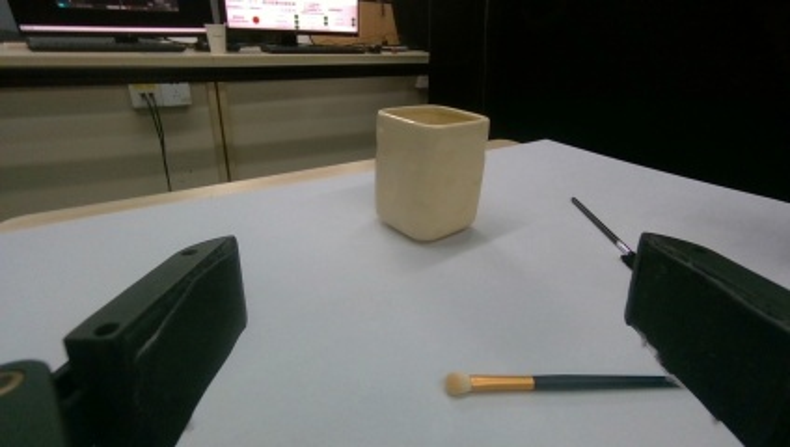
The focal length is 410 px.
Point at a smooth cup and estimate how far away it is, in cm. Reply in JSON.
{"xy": [431, 136], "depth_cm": 32.6}
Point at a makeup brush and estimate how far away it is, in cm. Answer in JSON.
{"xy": [463, 384], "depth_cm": 22.3}
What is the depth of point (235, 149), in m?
1.50
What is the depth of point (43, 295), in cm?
28.6
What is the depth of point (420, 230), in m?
0.36
